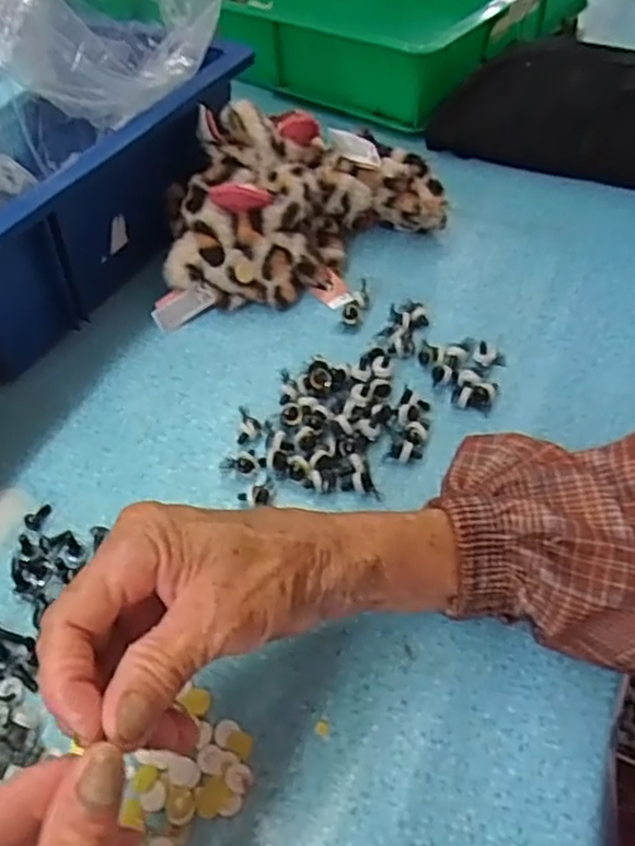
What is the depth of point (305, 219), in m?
0.449
